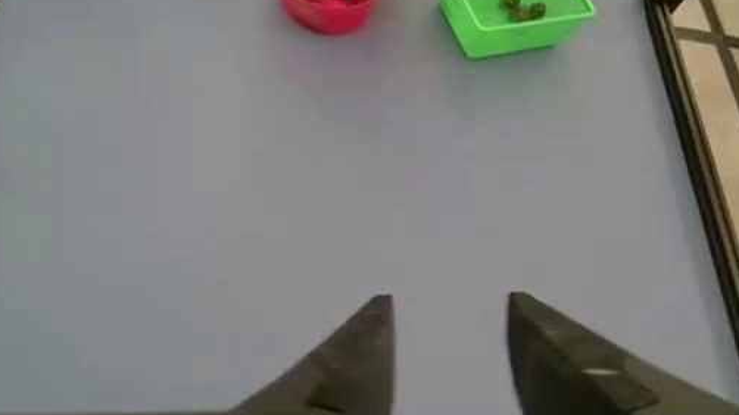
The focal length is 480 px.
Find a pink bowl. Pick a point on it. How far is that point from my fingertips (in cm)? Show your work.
Where the fingertips would meet: pixel (448, 323), depth ≈ 10.9 cm
Pink bowl: pixel (327, 15), depth ≈ 47.3 cm
Forward = object depth − fingertip depth = 47.3 − 10.9 = 36.4 cm
Right of the fingertips ≈ -8.4 cm
Down from the fingertips ≈ -24.3 cm
Straight-line distance = √(forward² + right² + down²) = √(36.4² + (-8.4)² + (-24.3)²) = 44.6 cm
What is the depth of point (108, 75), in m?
0.437
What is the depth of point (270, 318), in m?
0.384
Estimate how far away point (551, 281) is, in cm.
44.8
